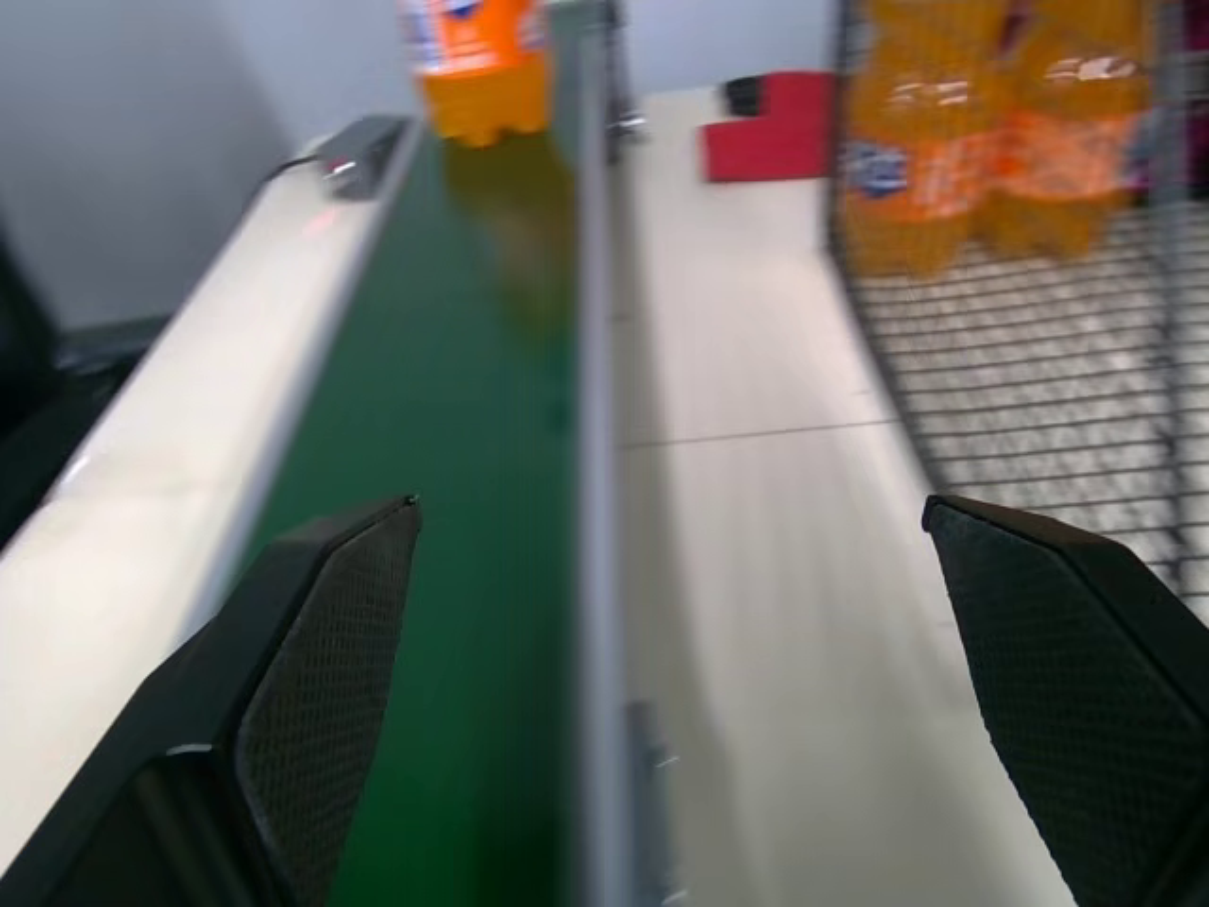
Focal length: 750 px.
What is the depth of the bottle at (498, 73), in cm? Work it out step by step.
Physical size ≈ 6.2 cm
Endpoints: (416, 73), (550, 73)
Size in pixels = 550 - 416 = 134 px
Depth = focal length × physical size / size in pixels = 750 × 6.2 / 134 = 34.7 cm
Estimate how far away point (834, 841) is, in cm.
17.8
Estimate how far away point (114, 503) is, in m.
0.314
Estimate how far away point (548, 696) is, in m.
0.136
